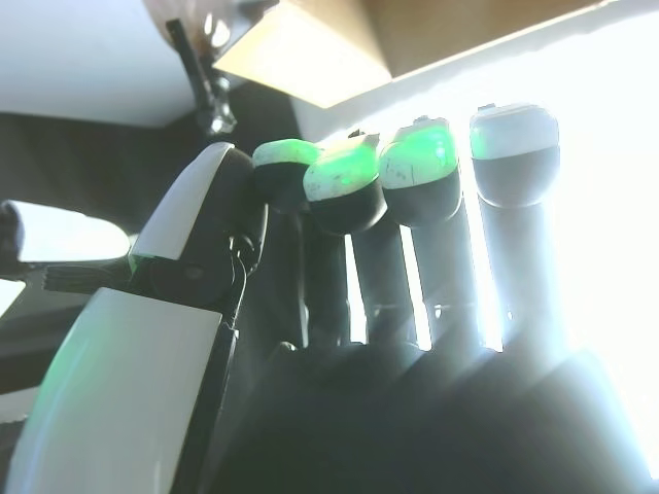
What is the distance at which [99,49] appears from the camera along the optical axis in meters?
0.37

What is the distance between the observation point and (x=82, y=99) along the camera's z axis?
0.46 meters

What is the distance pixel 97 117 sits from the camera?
1.744 ft

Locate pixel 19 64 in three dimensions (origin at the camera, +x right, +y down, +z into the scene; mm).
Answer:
(-361, -211, 352)

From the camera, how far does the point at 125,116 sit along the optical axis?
55.5 centimetres

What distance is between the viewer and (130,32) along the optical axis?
0.36 m

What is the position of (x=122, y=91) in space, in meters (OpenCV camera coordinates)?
(-0.327, -0.238, 0.476)

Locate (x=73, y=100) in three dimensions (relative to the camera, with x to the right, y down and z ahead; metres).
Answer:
(-0.387, -0.219, 0.460)

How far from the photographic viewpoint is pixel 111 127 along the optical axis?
0.58m

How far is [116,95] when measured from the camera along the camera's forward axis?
0.48m

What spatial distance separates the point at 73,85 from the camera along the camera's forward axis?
0.42 m

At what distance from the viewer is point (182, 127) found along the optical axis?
662 mm
